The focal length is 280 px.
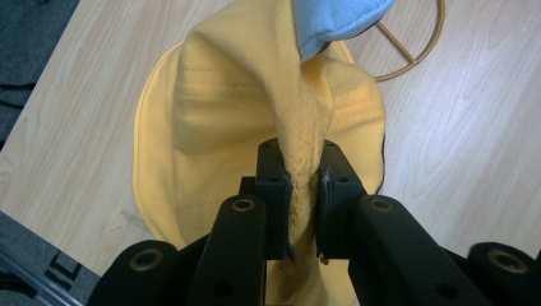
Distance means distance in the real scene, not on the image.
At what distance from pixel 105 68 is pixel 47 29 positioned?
1053mm

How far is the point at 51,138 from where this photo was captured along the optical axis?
355mm

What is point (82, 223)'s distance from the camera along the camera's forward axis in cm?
34.1

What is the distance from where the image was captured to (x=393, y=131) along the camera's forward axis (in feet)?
0.978

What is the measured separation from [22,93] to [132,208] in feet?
3.720

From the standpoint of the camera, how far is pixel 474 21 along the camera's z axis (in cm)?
29.5

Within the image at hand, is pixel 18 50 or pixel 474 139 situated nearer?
pixel 474 139

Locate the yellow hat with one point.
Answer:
[236, 109]

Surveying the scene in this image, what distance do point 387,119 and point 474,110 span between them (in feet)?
0.290

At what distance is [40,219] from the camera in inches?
13.74

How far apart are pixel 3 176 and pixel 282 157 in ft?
1.456

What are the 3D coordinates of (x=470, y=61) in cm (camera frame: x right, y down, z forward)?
(21.3, -9.8, 29.2)

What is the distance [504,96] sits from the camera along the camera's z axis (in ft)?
0.937

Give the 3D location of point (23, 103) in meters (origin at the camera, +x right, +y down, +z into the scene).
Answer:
(-0.960, -0.192, 1.069)

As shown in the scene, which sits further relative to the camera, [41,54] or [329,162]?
[41,54]

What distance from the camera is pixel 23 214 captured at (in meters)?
0.353

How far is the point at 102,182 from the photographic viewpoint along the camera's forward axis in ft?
1.119

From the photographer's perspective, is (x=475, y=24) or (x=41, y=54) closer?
(x=475, y=24)
